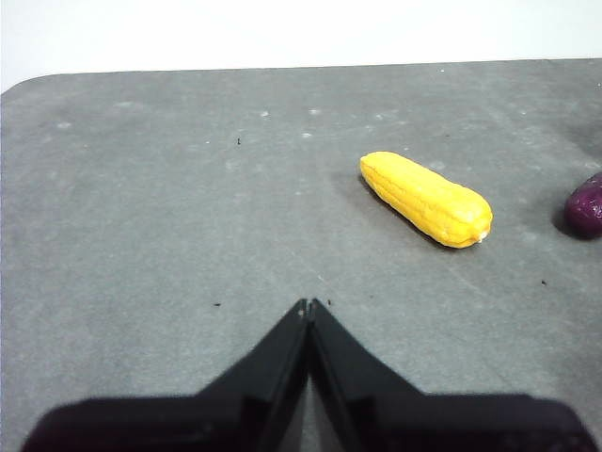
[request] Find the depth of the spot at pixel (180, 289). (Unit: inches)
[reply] 11.2 inches
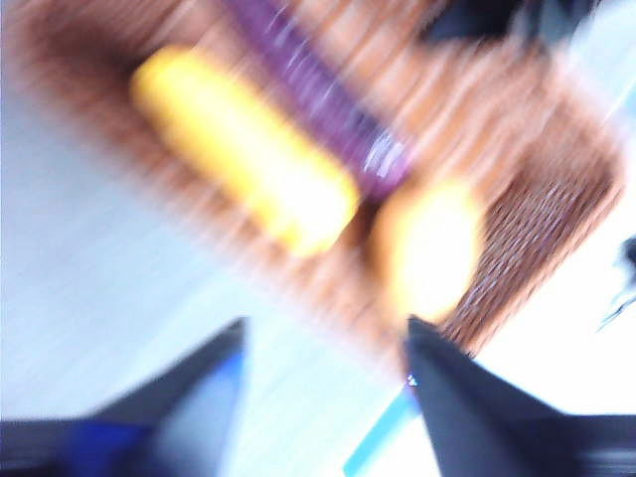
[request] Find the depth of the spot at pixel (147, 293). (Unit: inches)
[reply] 12.8 inches
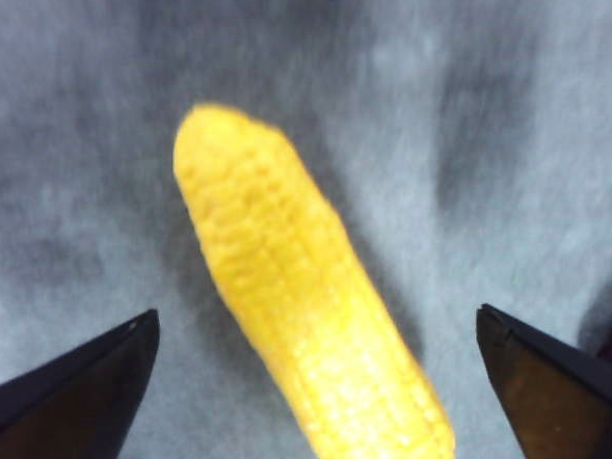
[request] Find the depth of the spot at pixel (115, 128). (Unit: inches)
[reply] 5.7 inches
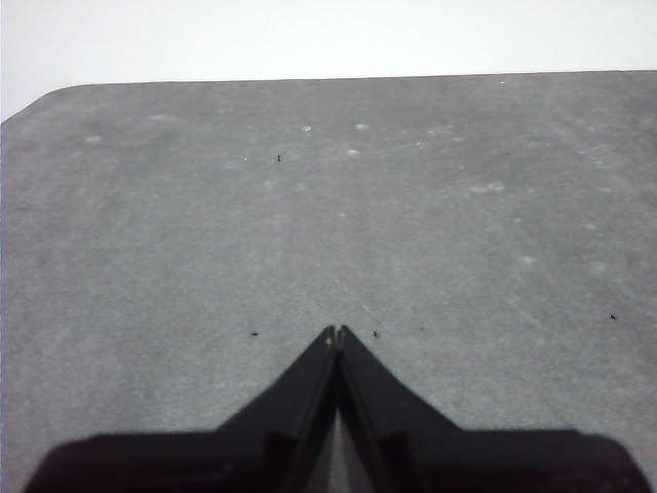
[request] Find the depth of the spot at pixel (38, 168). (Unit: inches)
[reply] 17.9 inches
